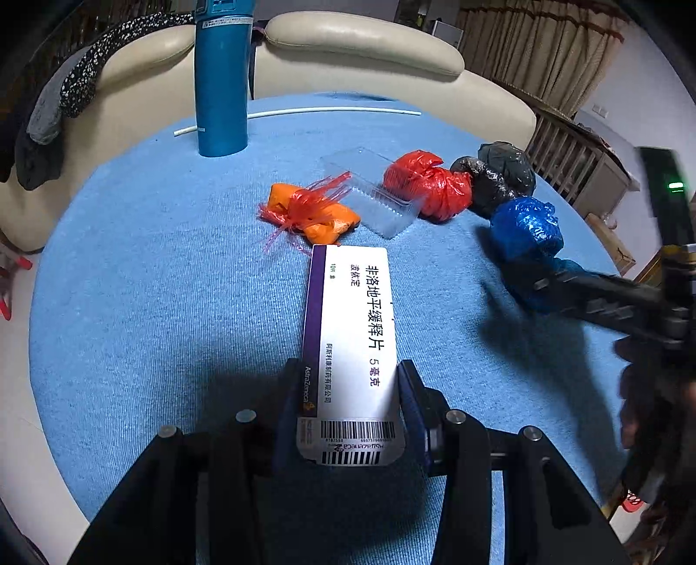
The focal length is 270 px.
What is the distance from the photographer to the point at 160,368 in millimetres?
113

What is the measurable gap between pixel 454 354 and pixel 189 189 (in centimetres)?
26.4

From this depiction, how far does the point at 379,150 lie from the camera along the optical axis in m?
0.322

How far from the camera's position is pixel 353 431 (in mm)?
97

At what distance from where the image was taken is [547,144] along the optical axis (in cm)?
136.5

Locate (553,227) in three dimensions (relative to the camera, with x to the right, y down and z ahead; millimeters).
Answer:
(171, -59, 169)

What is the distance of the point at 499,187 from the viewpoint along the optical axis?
0.739ft

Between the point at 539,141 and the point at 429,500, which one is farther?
the point at 539,141

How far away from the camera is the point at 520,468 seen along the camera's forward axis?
2.03 inches

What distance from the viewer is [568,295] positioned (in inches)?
3.91

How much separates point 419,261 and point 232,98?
10.41 inches

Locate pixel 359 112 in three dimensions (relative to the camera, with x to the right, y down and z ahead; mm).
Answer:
(24, -381, 452)

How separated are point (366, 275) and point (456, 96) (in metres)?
0.743

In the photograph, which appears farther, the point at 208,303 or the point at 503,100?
the point at 503,100

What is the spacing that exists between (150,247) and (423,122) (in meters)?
0.598

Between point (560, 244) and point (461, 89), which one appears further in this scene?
point (461, 89)

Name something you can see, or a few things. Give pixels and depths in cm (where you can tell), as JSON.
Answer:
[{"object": "sofa", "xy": [365, 39]}, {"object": "black bag", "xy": [500, 175], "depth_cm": 22.6}, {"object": "white box", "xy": [352, 321], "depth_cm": 13.0}, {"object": "tall blue bottle", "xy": [222, 82]}, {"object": "blue cloth", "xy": [152, 283], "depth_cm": 14.3}, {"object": "red bag", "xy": [429, 185], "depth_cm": 20.2}]

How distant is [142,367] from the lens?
0.110m
